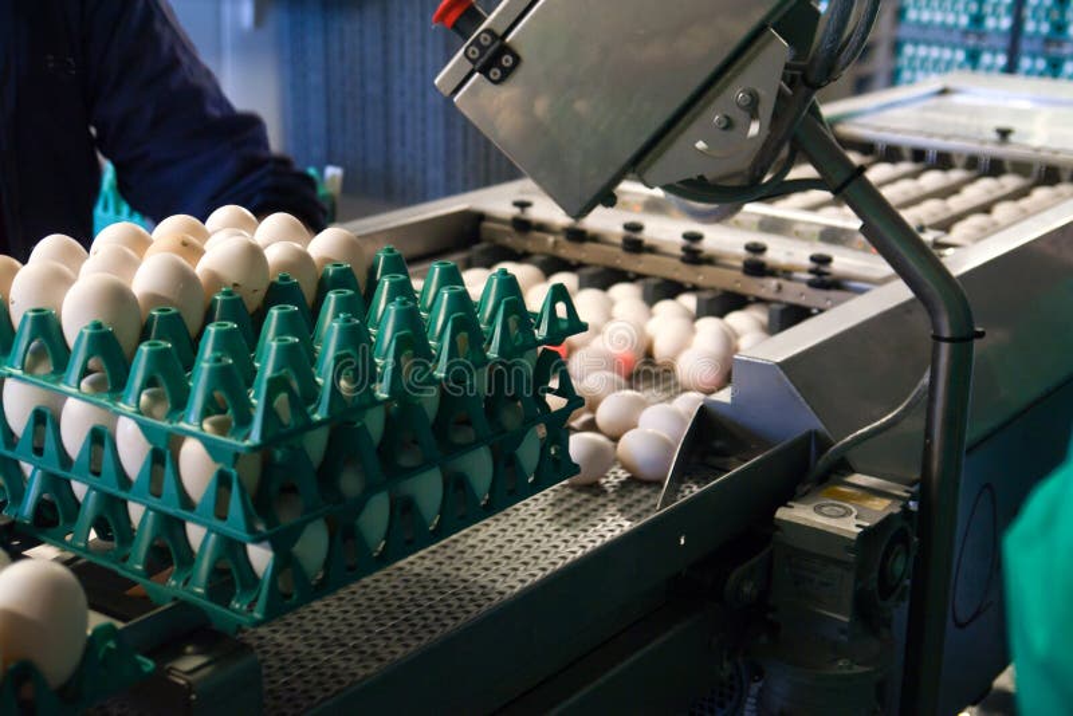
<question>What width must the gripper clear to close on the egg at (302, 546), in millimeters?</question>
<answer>41 millimeters</answer>
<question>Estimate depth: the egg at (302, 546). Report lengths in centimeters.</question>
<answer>97.7 centimeters</answer>
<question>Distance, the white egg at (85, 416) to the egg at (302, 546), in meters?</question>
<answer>0.137 meters</answer>
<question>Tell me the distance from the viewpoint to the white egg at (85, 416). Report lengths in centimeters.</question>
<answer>99.7 centimeters</answer>
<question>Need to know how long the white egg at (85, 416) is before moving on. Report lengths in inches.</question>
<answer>2.4 inches</answer>
